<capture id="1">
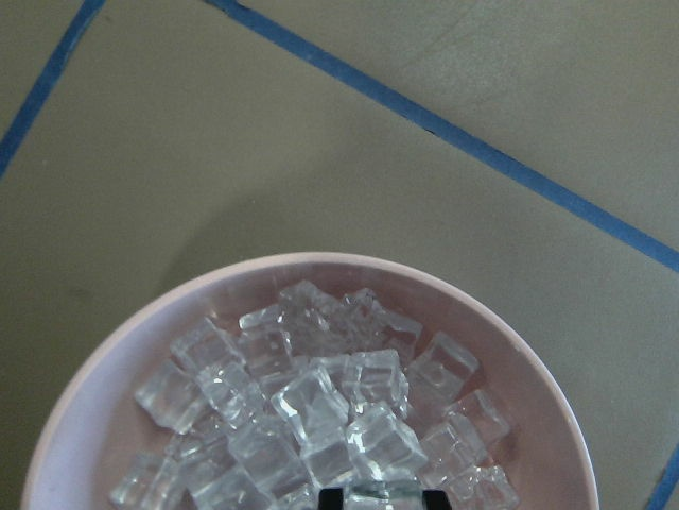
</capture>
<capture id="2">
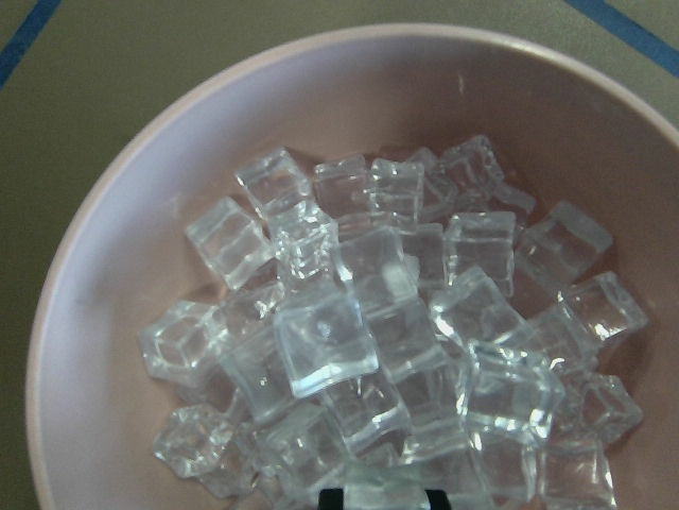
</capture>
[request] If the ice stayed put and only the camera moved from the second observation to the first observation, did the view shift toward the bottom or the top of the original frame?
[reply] the top
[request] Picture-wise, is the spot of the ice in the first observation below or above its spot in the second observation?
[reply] below
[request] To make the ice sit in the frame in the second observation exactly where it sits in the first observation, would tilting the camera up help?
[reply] yes
